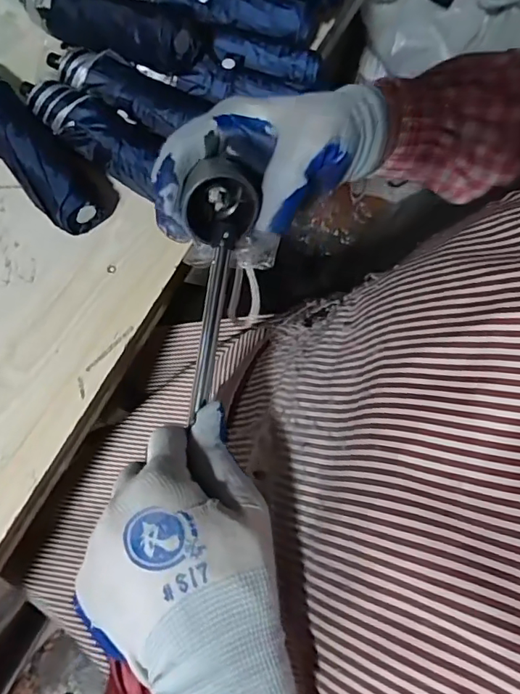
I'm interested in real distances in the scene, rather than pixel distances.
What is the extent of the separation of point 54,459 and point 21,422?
40 millimetres

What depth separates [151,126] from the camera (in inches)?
18.13

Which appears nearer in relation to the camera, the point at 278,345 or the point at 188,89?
the point at 278,345

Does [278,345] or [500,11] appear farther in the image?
[500,11]

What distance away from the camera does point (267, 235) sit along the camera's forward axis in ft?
0.971

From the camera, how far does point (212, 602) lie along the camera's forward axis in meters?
0.212

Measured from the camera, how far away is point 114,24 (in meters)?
0.439

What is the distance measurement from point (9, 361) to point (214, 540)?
26.9 centimetres

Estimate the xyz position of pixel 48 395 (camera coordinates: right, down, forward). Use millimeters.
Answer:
(-175, 40, 398)

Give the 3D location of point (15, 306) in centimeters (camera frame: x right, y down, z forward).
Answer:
(-21.4, -3.5, 41.7)

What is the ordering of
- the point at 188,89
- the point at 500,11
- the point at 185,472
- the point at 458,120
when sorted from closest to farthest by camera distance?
the point at 185,472
the point at 458,120
the point at 188,89
the point at 500,11

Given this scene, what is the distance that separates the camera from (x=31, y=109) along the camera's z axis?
448mm

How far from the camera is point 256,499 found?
9.72 inches

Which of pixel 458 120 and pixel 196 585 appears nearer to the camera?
pixel 196 585

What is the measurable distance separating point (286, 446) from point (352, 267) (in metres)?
1.071

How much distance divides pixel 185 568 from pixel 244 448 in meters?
0.128

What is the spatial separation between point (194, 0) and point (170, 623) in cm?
54.6

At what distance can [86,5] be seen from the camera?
45.5cm

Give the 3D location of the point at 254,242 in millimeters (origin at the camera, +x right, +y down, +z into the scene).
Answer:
(-6, -61, 298)

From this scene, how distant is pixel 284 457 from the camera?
1.023 ft

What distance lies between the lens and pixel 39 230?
43.6 cm

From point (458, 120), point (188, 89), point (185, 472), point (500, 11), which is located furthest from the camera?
point (500, 11)

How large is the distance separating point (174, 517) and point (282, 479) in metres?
0.101
